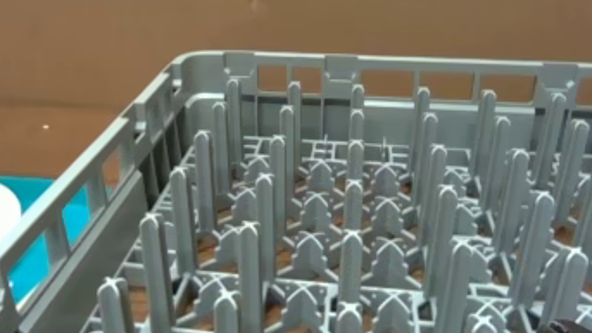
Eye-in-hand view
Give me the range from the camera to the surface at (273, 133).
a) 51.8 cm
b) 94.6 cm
a
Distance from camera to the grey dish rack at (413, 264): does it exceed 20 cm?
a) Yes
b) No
a
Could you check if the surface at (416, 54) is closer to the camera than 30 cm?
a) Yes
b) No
b
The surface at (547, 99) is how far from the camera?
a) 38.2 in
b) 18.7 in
b
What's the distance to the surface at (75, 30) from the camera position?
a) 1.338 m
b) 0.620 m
b
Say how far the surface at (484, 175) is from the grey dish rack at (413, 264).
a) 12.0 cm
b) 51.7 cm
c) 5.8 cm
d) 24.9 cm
a
